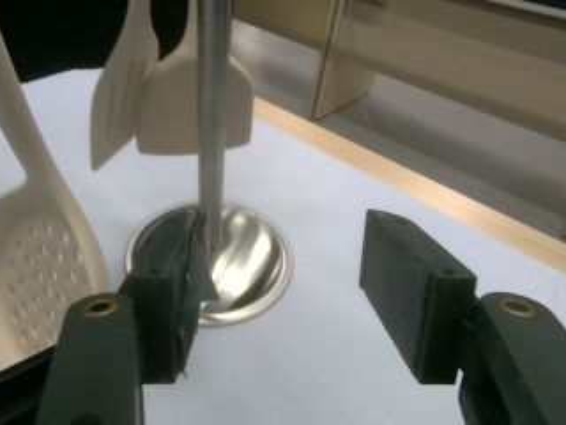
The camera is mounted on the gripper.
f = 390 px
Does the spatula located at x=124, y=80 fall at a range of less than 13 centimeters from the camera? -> No
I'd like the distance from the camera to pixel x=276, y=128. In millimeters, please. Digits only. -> 532
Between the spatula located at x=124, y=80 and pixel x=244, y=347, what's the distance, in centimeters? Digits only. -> 20.3
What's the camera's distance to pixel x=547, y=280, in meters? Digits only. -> 0.390
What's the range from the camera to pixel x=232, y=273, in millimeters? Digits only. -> 328
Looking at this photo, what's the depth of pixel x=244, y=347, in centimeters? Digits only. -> 28.2
